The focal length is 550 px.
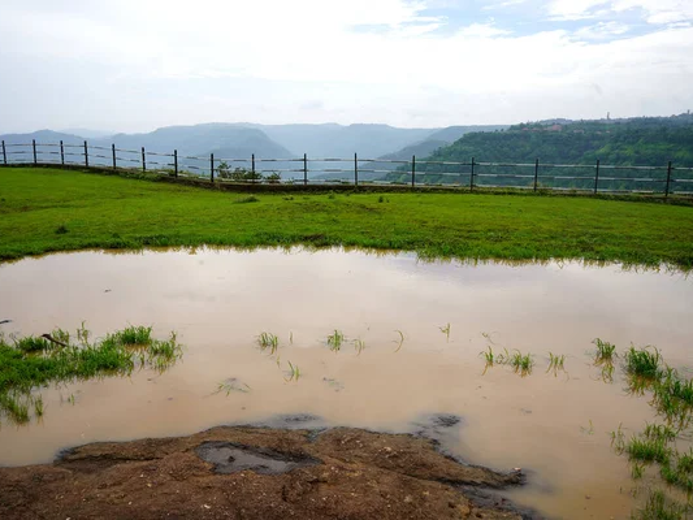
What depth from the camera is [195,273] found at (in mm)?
9599

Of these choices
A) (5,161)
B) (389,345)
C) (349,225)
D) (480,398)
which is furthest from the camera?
(5,161)

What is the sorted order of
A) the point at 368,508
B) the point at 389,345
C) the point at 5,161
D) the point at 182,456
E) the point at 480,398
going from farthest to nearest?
the point at 5,161 → the point at 389,345 → the point at 480,398 → the point at 182,456 → the point at 368,508

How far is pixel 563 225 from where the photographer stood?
14343 mm

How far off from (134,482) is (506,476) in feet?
8.64

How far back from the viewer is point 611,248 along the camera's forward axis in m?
11.5

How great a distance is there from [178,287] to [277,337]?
2.78 m

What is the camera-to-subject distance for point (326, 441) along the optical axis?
176 inches

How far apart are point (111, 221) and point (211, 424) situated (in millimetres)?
10959

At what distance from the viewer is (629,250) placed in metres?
11.4

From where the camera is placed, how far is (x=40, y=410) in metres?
4.87

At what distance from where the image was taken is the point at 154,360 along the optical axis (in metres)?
5.97

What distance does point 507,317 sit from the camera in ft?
24.9

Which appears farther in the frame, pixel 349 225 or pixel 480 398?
pixel 349 225

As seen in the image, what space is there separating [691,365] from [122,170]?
26277 millimetres

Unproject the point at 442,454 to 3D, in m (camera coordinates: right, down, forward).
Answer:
(0.76, 1.53, 4.35)

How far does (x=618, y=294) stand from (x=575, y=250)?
9.63ft

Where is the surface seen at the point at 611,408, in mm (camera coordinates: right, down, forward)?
(2454, 1379, 5175)

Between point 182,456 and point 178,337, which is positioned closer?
point 182,456

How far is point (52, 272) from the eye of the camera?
9.65m

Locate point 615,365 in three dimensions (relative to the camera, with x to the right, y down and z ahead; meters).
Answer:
(2.93, 1.15, 6.09)

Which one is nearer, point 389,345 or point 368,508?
point 368,508

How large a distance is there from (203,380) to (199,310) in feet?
7.38
